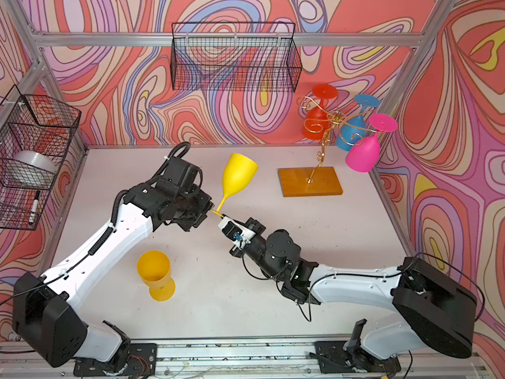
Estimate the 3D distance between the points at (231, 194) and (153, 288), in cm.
35.9
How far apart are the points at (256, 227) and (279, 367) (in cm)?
35.9
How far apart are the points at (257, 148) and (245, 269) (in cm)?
76.5
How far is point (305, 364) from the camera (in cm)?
74.3
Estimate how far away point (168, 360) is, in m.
0.76
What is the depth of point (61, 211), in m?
1.09
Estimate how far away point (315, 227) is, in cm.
100.3
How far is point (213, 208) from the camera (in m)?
0.79
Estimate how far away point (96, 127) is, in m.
1.20
